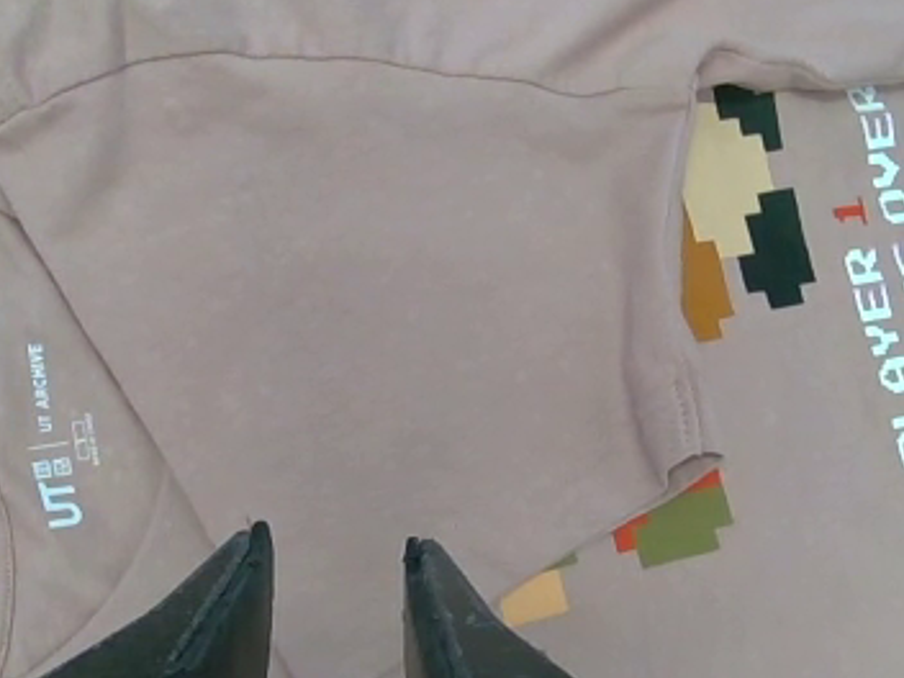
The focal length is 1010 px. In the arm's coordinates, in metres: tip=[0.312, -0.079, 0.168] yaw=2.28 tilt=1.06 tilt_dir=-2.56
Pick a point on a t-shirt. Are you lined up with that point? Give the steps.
T-shirt: at (707, 252)
Where the gripper would land, going straight down: (246, 582)
Offset right in the picture ≈ 0.152 m
Offset up in the picture ≈ 0.114 m
Picture right, in the arm's axes = (cos(yaw), sin(yaw)) = (cos(2.28), sin(2.28)) = (-0.651, 0.759)
Picture up, in the arm's axes = (-sin(yaw), cos(yaw)) = (-0.759, -0.651)
Move = offset right × picture right + offset up × picture up = 0.152 × (-0.651, 0.759) + 0.114 × (-0.759, -0.651) = (-0.185, 0.041) m
New position = tip + move = (0.312, -0.079) + (-0.185, 0.041) = (0.127, -0.038) m
Length of the move = √((-0.185)² + 0.041²) = 0.189 m
Lined up (within 0.02 m)? 0.189 ≥ 0.02, so no
